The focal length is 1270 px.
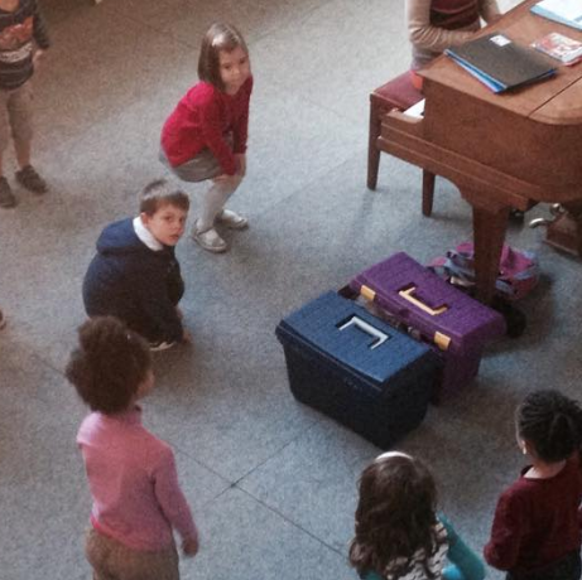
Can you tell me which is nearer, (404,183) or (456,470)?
(456,470)

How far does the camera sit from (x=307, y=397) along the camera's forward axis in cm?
419

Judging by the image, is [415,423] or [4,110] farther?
[4,110]

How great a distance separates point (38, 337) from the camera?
14.8 feet

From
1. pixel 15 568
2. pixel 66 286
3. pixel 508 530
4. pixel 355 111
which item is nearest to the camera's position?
pixel 508 530

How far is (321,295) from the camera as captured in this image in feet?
14.3

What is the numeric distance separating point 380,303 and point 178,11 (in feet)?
9.04

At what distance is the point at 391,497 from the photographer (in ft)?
8.25

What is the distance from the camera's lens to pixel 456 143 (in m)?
4.17

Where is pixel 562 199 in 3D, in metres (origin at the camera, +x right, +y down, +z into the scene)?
(0.85, -0.28, 4.01)

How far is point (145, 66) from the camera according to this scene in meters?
6.03

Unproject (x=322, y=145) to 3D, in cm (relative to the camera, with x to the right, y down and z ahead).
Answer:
(14, -62, 550)

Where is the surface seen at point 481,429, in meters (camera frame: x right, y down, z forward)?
(0.62, 0.45, 4.12)

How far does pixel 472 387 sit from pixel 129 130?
7.00 ft

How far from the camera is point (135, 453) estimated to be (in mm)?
2843

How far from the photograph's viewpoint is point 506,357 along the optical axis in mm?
4398

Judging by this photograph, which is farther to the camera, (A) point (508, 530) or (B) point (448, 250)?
(B) point (448, 250)

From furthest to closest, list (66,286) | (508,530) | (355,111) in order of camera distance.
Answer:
(355,111)
(66,286)
(508,530)

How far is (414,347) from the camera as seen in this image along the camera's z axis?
3.98m

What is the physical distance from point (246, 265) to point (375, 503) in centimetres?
239

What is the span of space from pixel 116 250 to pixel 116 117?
1724 millimetres

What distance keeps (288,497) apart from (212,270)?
1.20m

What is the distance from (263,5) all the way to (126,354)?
4.00 metres
